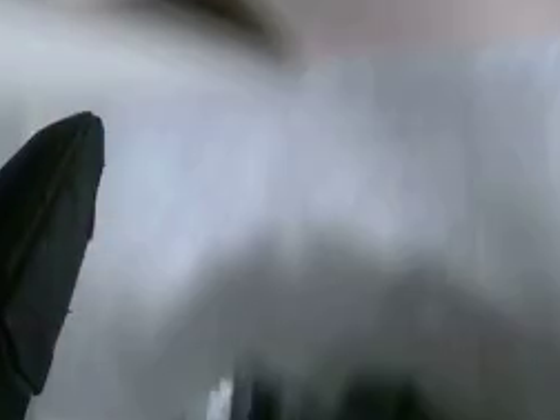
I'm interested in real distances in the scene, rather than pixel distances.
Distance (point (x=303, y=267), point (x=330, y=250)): 0.04 m
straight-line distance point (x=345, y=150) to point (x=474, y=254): 0.17 m
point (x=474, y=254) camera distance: 0.71 m
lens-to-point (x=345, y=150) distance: 0.76 m
